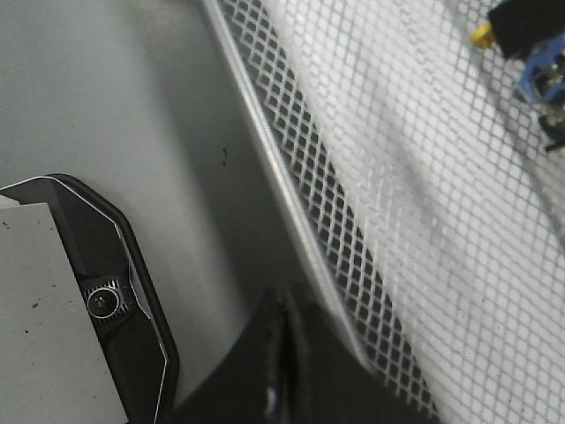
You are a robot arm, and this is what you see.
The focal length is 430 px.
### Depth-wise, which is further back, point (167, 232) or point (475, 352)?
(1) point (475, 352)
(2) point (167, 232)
(2) point (167, 232)

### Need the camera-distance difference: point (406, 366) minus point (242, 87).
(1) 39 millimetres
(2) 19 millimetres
(1) 39 millimetres

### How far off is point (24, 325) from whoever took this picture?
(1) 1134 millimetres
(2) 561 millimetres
(2) 561 millimetres

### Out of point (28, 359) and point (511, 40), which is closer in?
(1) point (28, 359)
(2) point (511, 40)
(2) point (511, 40)

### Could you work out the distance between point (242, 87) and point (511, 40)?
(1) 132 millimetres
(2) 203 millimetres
(1) 132 millimetres

